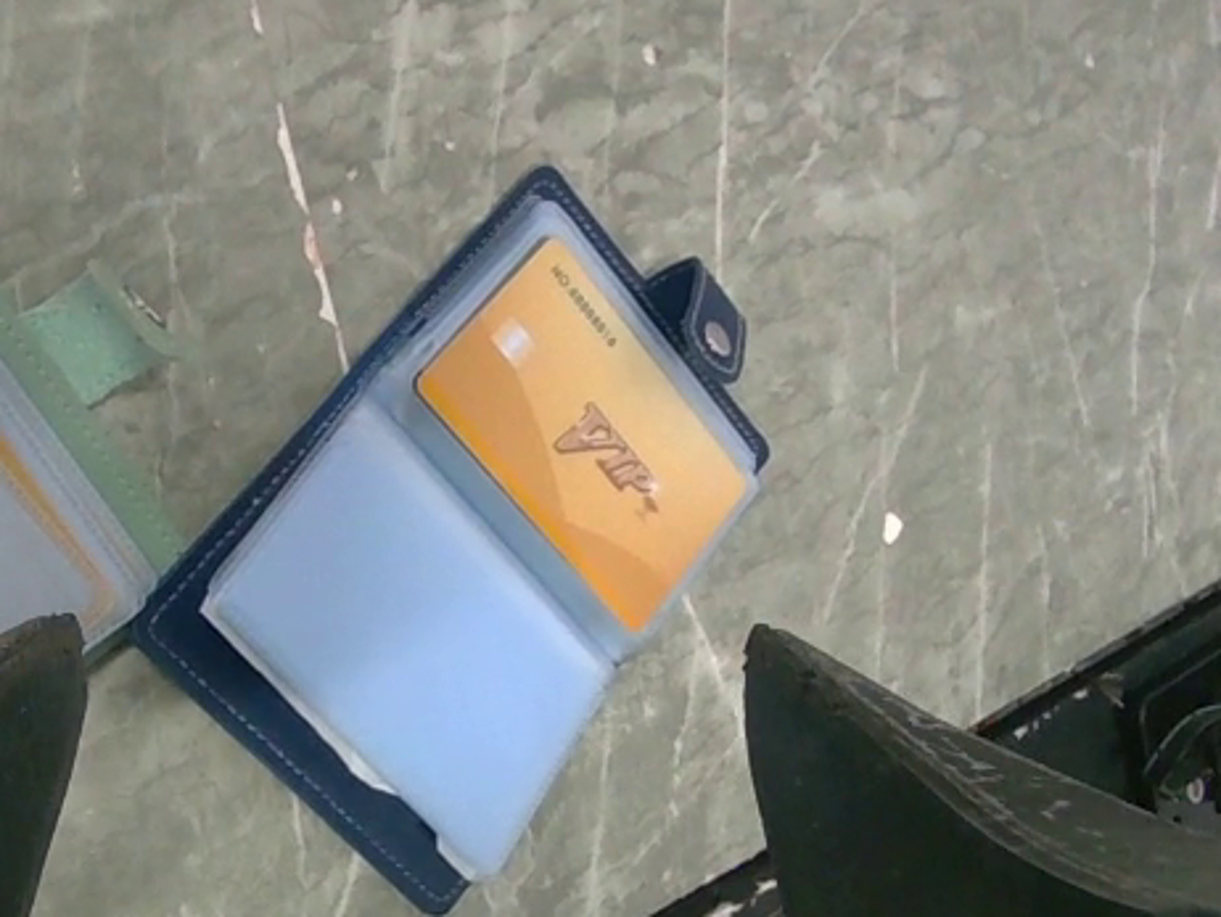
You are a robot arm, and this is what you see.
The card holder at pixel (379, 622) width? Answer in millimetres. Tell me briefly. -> The width across the card holder at pixel (379, 622) works out to 98 millimetres.
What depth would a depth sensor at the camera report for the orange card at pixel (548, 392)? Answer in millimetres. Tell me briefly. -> The z-distance from the camera to the orange card at pixel (548, 392) is 274 millimetres.
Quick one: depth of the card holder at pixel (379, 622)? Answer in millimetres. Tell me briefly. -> The depth of the card holder at pixel (379, 622) is 247 millimetres.
